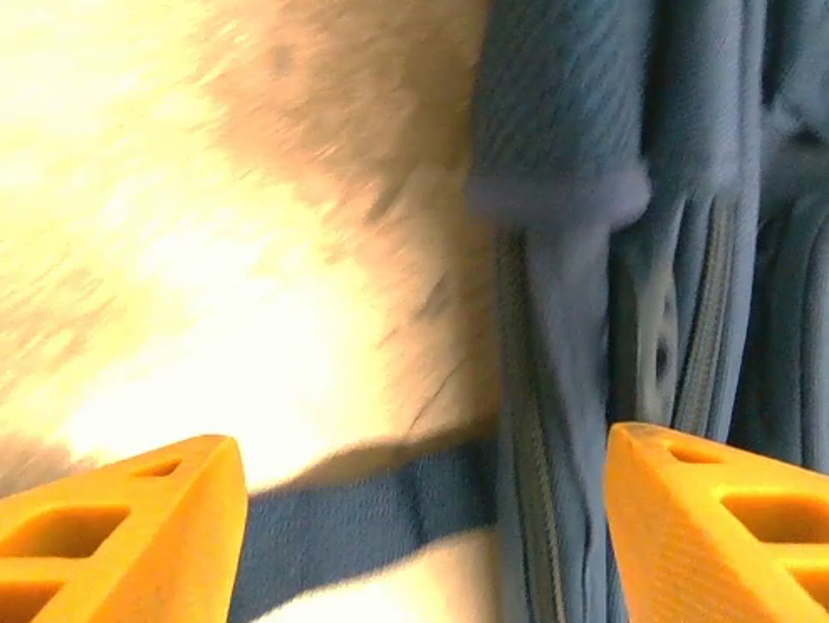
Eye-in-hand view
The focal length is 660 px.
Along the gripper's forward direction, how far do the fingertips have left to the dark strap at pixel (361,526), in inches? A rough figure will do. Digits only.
1

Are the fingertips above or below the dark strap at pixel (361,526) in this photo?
above

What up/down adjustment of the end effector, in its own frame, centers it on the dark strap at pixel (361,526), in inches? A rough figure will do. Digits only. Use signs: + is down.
2

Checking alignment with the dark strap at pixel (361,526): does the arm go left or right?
left

